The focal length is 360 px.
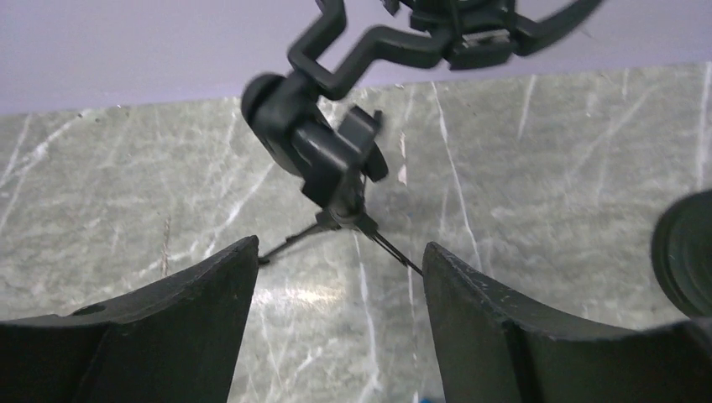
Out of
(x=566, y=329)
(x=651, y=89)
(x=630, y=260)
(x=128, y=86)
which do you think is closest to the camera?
(x=566, y=329)

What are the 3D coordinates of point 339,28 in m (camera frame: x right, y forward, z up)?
(-0.004, 0.101, 0.049)

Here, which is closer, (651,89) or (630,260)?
(630,260)

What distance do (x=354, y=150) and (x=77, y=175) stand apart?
0.385m

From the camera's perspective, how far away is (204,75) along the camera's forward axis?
1.107ft

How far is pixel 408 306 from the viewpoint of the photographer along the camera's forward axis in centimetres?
30.3

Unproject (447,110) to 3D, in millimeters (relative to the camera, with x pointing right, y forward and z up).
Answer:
(85, 333, 86)

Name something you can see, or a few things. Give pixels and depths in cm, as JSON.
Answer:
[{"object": "small black tripod stand", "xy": [323, 155], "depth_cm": 9.4}]

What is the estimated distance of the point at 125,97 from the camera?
0.363 metres

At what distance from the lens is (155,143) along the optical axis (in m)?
0.357

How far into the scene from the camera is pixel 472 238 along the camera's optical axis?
0.309 m

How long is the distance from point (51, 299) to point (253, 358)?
204 mm

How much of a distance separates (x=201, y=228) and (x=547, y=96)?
0.339 meters

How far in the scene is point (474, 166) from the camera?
32.1cm

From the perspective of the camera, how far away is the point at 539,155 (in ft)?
1.039

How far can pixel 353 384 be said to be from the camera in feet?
0.970

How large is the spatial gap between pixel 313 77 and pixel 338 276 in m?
0.238

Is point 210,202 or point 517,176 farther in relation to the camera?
point 210,202
